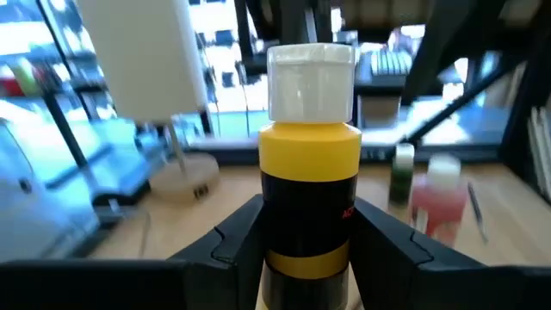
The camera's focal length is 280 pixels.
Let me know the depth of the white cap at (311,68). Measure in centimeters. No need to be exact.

Depth: 8 centimeters.

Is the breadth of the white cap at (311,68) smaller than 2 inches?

yes

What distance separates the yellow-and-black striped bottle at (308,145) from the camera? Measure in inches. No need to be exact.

3 inches.

